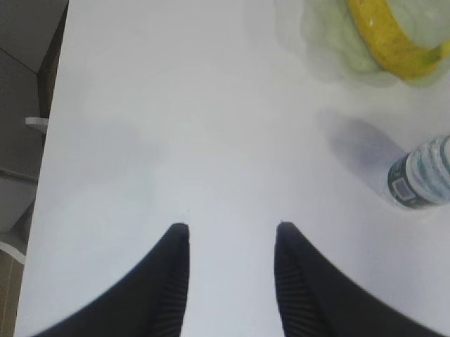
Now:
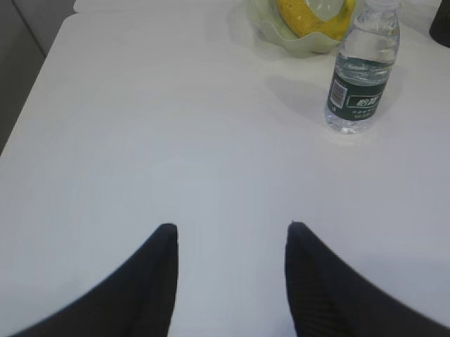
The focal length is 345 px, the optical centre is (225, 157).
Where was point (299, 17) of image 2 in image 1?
[370, 22]
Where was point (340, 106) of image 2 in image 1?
[403, 198]
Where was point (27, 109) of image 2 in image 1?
[54, 142]
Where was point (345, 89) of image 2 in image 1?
[412, 194]
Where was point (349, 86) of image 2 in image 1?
[418, 197]
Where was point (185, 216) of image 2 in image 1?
[223, 299]
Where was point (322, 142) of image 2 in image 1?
[373, 218]
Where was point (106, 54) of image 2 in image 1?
[129, 59]
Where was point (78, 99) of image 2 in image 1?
[105, 130]
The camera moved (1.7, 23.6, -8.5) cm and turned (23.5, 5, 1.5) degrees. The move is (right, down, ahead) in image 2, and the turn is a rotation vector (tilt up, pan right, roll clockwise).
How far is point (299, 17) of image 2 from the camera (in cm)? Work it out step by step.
Match in image 1: (370, 22)
Lens distortion: small
Without the rotation = (370, 22) rotated by (-23.5, -5, -1.5) degrees = (325, 169)
Shift in y = 169 − 17 = 152 px
Pixels from centre = 169 − 157 = 12 px
Depth = (focal length × move down − pixels from centre × move ahead) / shift = (345 × 23.6 − 12 × (-8.5)) / 152 = (8142 − (-102)) / 152 = 8244 / 152 = 54.2 cm
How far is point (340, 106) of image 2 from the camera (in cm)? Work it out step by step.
Match in image 1: (403, 198)
Lens distortion: small
Without the rotation = (403, 198) rotated by (-23.5, -5, -1.5) degrees = (391, 348)
Shift in y = 348 − 106 = 242 px
Pixels from centre = 348 − 157 = 191 px
Depth = (focal length × move down − pixels from centre × move ahead) / shift = (345 × 23.6 − 191 × (-8.5)) / 242 = (8142 − (-1623.5)) / 242 = 9765.5 / 242 = 40.4 cm
